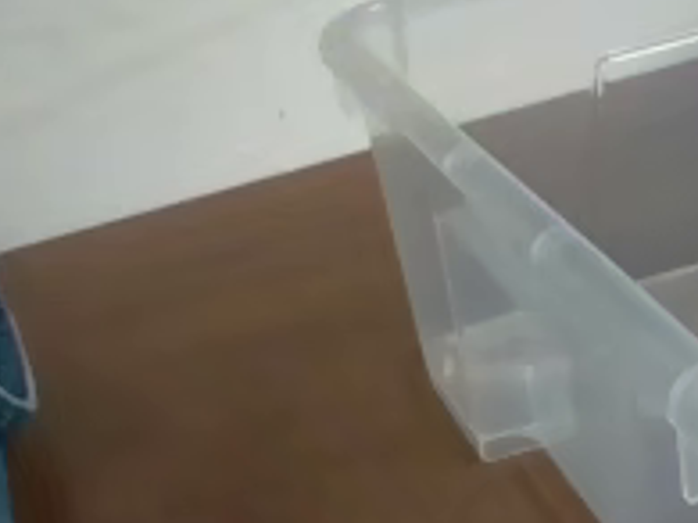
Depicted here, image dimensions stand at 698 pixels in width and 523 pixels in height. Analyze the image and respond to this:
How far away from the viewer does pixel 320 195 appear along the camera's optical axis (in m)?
0.611

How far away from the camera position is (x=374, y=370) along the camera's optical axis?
0.457 m

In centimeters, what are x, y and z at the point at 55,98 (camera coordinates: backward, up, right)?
(-58.9, 8.4, -15.2)

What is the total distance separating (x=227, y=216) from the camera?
606 mm

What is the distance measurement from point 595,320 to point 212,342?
0.299 m

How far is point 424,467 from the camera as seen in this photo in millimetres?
398

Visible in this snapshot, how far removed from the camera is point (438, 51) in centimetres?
39.7

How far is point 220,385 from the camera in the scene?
0.463 m

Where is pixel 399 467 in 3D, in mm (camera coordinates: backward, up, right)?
(-400, -70, 16)

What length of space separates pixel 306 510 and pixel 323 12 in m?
0.312

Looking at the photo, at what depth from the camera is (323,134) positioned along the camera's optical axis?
2.109 feet

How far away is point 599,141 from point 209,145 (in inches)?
9.87

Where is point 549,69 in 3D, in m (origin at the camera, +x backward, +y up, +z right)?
(-0.416, 0.065, 0.067)

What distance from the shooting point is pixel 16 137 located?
23.24 inches

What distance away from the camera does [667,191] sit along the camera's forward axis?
17.91 inches
